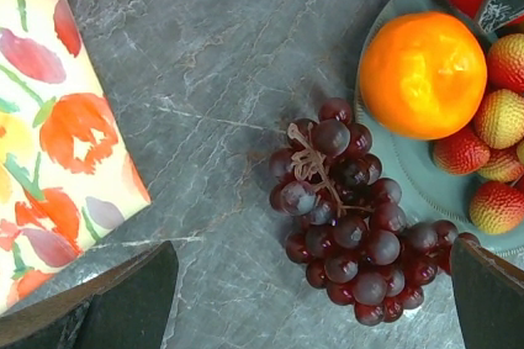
How far are the tips of the gripper jaws from the grapes? 13.7 cm
